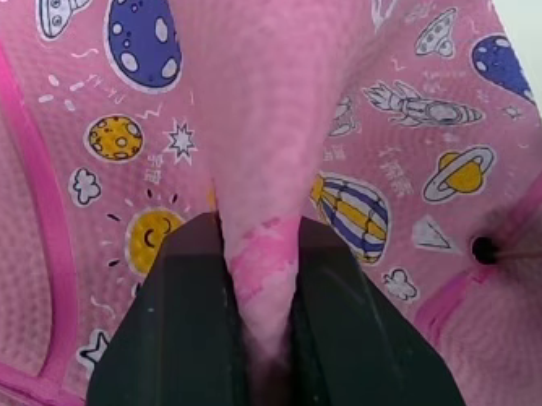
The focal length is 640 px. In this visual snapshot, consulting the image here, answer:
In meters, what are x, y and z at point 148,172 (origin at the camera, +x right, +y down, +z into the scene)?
(-0.023, -0.006, 0.120)

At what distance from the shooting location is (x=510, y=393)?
0.438 feet

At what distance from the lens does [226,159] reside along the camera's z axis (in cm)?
7.7

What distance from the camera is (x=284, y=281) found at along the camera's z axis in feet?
0.228

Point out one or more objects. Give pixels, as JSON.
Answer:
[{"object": "thin needle", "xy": [521, 254]}]

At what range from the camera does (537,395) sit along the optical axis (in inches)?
5.23

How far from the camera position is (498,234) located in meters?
0.142

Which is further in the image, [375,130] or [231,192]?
[375,130]

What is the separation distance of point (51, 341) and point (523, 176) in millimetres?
104

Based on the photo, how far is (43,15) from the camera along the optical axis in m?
0.121

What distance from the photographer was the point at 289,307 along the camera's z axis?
7.0cm

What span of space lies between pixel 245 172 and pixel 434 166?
0.075 metres

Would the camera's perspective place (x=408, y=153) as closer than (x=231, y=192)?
No

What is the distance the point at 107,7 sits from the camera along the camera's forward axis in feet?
0.403

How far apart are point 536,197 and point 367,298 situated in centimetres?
8.8

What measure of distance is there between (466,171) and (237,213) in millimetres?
82

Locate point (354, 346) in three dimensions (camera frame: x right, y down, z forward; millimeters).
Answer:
(8, 14, 65)
